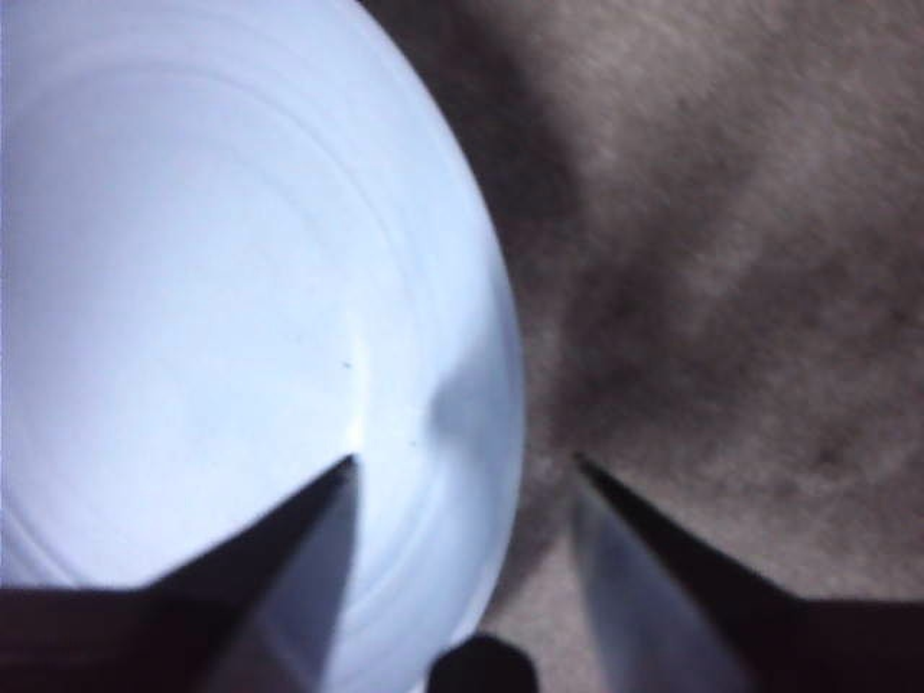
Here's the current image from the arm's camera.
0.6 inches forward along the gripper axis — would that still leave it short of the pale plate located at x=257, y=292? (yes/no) Yes.
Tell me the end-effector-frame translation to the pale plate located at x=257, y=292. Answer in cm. 5.1 to the left, 2.8 up and 3.4 forward
